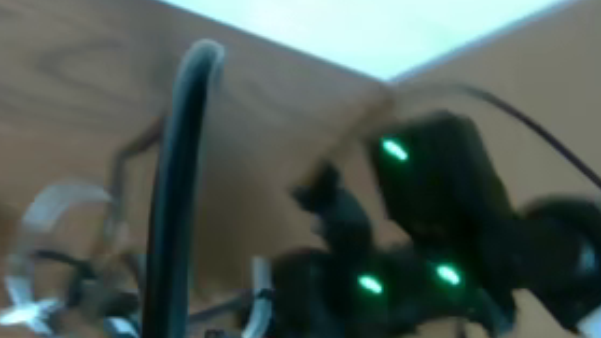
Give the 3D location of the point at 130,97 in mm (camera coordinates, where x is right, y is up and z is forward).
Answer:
(-155, 64, 617)

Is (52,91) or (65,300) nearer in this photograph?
(65,300)

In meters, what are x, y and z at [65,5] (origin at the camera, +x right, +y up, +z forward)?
(-0.206, 0.144, 0.584)

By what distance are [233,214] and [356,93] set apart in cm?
41.6

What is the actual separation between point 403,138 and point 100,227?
240 millimetres

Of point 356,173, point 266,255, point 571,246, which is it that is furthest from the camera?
point 356,173

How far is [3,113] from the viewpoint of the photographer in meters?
0.49

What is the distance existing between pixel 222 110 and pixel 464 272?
0.36 m

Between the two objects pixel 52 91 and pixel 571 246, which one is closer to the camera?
pixel 571 246

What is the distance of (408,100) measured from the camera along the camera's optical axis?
112.1 cm

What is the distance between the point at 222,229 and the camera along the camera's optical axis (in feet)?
2.20

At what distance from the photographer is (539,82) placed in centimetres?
102.4

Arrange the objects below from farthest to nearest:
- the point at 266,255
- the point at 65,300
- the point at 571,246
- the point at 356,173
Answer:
the point at 356,173 → the point at 266,255 → the point at 65,300 → the point at 571,246

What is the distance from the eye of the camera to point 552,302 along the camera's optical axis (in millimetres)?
414

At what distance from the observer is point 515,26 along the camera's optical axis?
1.04 meters

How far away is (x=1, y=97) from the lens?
1.610 feet

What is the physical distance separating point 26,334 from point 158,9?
37.5cm

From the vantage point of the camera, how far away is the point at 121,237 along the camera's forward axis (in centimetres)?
55.1

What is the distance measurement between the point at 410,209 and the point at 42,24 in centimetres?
32.8

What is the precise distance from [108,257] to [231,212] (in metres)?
0.18

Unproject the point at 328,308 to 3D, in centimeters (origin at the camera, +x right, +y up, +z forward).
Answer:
(1.7, -9.5, 49.7)

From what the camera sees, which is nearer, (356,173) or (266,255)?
(266,255)

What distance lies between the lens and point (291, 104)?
34.30 inches
